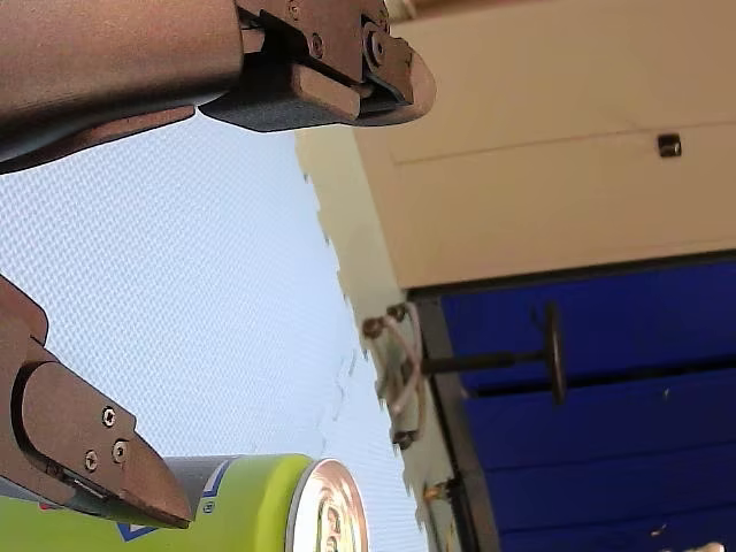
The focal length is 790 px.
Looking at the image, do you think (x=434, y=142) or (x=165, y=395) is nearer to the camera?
(x=165, y=395)

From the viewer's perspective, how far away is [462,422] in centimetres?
318.9

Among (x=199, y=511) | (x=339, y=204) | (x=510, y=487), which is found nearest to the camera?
(x=199, y=511)

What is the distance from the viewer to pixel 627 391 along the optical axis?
2845 mm

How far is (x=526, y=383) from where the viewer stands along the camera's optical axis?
9.911ft

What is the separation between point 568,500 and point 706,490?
0.695 meters

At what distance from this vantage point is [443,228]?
267.7 cm

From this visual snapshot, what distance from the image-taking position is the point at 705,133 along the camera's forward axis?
2175mm

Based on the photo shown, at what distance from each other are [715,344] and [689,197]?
63.9 centimetres

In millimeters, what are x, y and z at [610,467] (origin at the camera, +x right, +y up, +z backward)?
(1298, -666, -3113)

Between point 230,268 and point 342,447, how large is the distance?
207 millimetres

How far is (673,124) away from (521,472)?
1710mm

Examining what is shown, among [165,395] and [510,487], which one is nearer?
[165,395]

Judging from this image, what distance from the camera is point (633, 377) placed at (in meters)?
2.801

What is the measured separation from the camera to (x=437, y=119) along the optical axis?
2.466 m

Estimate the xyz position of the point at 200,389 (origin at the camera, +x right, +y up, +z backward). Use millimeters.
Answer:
(-64, -42, -440)

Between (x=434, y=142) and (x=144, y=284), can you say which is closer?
(x=144, y=284)

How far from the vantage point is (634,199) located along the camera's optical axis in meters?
2.394

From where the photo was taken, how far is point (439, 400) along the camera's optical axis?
3.169 m

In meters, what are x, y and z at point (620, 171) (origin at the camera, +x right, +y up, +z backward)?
(1.021, 0.475, -2.357)

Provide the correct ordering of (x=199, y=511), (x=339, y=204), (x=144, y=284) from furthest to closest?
(x=339, y=204) → (x=144, y=284) → (x=199, y=511)

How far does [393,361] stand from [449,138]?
780 mm

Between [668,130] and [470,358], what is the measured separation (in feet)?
3.343
